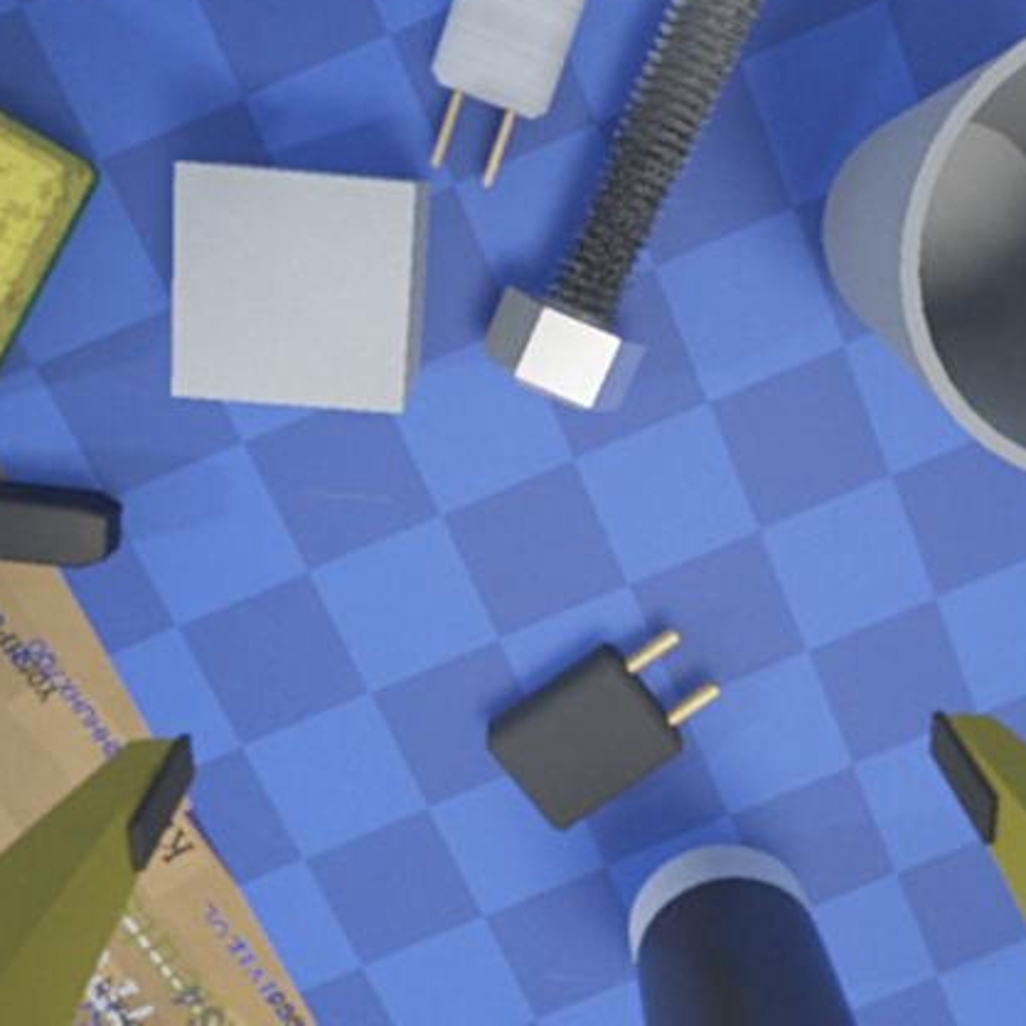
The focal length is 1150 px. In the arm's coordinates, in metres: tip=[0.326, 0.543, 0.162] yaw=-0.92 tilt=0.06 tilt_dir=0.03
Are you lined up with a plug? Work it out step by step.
Plug: at (591, 731)
Where the gripper would land: (529, 383)
Gap right in the image ≈ 0.014 m
Gap up in the image ≈ -0.090 m
Image right, in the arm's axes = (cos(yaw), sin(yaw)) = (cos(-0.92), sin(-0.92)) = (0.606, -0.796)
Image up, in the arm's axes = (-sin(yaw), cos(yaw)) = (0.796, 0.606)
Move = gap right · image right + gap up · image up = 0.014 · (0.606, -0.796) + (-0.090) · (0.796, 0.606) = (-0.063, -0.066) m
Goal = tip + move = (0.326, 0.543) + (-0.063, -0.066) = (0.263, 0.477) m
Distance to move = √((-0.063)² + (-0.066)²) = 0.091 m
Lined up (within 0.02 m)? 0.091 ≥ 0.02, so no
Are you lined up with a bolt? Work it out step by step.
Bolt: at (663, 126)
Where the gripper would land: (529, 383)
Gap right in the image ≈ 0.031 m
Gap up in the image ≈ 0.062 m
Image right, in the arm's axes = (cos(yaw), sin(yaw)) = (cos(-0.92), sin(-0.92)) = (0.606, -0.796)
Image up, in the arm's axes = (-sin(yaw), cos(yaw)) = (0.796, 0.606)
Move = gap right · image right + gap up · image up = 0.031 · (0.606, -0.796) + 0.062 · (0.796, 0.606) = (0.068, 0.013) m
Goal = tip + move = (0.326, 0.543) + (0.068, 0.013) = (0.394, 0.556) m
Distance to move = √(0.068² + 0.013²) = 0.069 m
Lined up (within 0.02 m)? 0.069 ≥ 0.02, so no
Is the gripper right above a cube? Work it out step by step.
Cube: at (298, 286)
Where the gripper would land: (529, 383)
Gap right in the image ≈ -0.048 m
Gap up in the image ≈ 0.030 m
Image right, in the arm's axes = (cos(yaw), sin(yaw)) = (cos(-0.92), sin(-0.92)) = (0.606, -0.796)
Image up, in the arm's axes = (-sin(yaw), cos(yaw)) = (0.796, 0.606)
Move = gap right · image right + gap up · image up = -0.048 · (0.606, -0.796) + 0.030 · (0.796, 0.606) = (-0.005, 0.056) m
Goal = tip + move = (0.326, 0.543) + (-0.005, 0.056) = (0.321, 0.599) m
Distance to move = √((-0.005)² + 0.056²) = 0.056 m
Lined up (within 0.02 m)? 0.056 ≥ 0.02, so no
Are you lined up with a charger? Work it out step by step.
Charger: at (517, 3)
Where the gripper would land: (529, 383)
Gap right in the image ≈ -0.001 m
Gap up in the image ≈ 0.088 m
Image right, in the arm's axes = (cos(yaw), sin(yaw)) = (cos(-0.92), sin(-0.92)) = (0.606, -0.796)
Image up, in the arm's axes = (-sin(yaw), cos(yaw)) = (0.796, 0.606)
Move = gap right · image right + gap up · image up = -0.001 · (0.606, -0.796) + 0.088 · (0.796, 0.606) = (0.069, 0.054) m
Goal = tip + move = (0.326, 0.543) + (0.069, 0.054) = (0.395, 0.597) m
Distance to move = √(0.069² + 0.054²) = 0.088 m
Lined up (within 0.02 m)? 0.088 ≥ 0.02, so no
